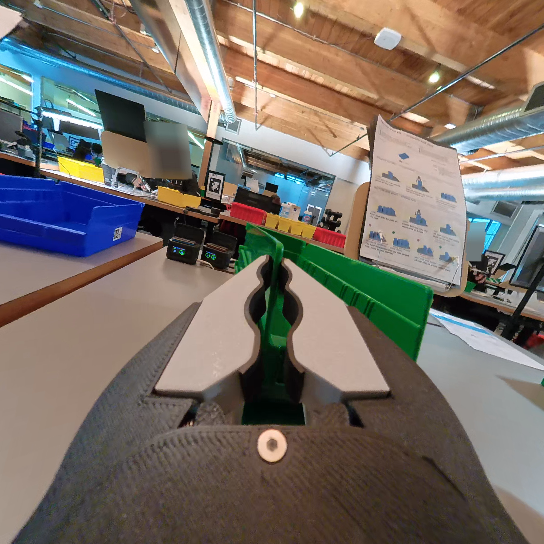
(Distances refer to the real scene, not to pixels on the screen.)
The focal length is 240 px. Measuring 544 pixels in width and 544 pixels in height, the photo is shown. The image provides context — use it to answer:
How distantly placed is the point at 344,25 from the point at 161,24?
7.967 feet

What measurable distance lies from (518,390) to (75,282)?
86.0 cm

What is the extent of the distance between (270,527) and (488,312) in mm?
3111

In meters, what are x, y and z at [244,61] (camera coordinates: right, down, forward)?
(-0.523, -4.039, 4.832)

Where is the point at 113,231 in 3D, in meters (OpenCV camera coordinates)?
(-0.363, -0.092, 0.567)

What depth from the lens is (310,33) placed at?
12.197 feet

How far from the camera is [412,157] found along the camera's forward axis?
686 millimetres

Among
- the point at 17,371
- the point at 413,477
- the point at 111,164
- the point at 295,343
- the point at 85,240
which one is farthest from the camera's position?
the point at 111,164

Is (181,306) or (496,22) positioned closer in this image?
(181,306)

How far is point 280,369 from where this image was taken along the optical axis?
0.467ft

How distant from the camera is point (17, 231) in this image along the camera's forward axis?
442 mm

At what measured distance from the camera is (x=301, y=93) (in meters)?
5.06

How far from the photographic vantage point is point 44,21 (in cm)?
507.9

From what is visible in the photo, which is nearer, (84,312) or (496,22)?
(84,312)

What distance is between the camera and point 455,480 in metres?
0.05

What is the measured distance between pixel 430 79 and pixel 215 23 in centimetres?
321.2

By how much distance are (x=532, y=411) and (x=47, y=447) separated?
0.67 meters

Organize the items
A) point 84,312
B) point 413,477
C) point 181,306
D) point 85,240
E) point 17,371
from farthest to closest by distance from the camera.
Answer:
point 85,240 > point 181,306 > point 84,312 > point 17,371 > point 413,477

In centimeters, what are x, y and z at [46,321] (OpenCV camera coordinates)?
(-26.9, 5.9, 29.4)

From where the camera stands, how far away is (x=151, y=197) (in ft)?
6.28

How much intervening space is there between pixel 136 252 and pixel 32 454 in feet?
1.69

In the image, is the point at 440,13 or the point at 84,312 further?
the point at 440,13

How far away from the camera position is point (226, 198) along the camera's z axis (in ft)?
12.82
